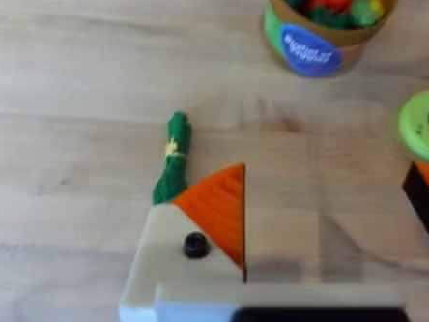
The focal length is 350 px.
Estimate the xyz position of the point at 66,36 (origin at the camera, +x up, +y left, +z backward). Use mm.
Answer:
(147, 174, -430)

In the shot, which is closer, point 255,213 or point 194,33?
point 255,213

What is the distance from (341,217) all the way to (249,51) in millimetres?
226

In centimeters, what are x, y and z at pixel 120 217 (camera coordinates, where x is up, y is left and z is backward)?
(-5.7, 9.2, -36.0)

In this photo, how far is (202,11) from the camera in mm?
453

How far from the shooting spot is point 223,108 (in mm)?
405

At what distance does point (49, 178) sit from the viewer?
0.370 metres

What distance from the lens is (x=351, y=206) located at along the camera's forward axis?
0.371m

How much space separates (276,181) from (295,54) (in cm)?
14.3

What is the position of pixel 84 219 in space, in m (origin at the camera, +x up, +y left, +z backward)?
(-0.058, 0.127, -0.358)

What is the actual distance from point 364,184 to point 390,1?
0.196 meters

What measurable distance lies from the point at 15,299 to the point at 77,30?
29.9 centimetres

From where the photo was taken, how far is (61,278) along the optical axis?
0.340 metres

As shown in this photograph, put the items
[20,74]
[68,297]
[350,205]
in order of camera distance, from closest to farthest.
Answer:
[68,297]
[350,205]
[20,74]

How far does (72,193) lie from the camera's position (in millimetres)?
366

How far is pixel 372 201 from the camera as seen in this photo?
37.3 cm

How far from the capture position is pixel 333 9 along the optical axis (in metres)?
0.388

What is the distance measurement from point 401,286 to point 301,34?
0.907 feet

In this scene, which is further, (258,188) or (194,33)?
(194,33)

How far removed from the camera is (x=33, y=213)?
1.176ft

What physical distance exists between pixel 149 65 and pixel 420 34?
362 mm

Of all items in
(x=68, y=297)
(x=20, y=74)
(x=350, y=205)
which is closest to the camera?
(x=68, y=297)
